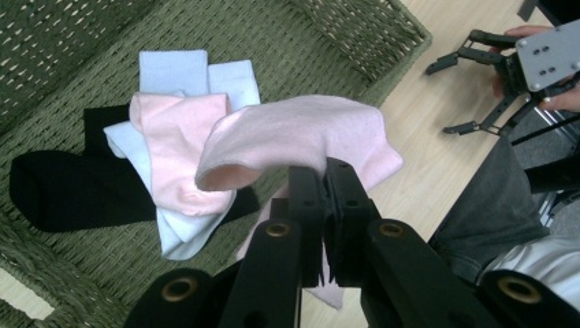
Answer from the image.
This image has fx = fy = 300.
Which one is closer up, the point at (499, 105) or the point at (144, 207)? Out of the point at (499, 105) and the point at (144, 207), closest to the camera is the point at (144, 207).
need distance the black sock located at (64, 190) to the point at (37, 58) A string stretched from the black sock located at (64, 190) to the point at (37, 58) would measure 0.12 m.
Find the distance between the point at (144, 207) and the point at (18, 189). The Euclidean distance from the point at (144, 207) to the point at (18, 189) measures 0.11 m.
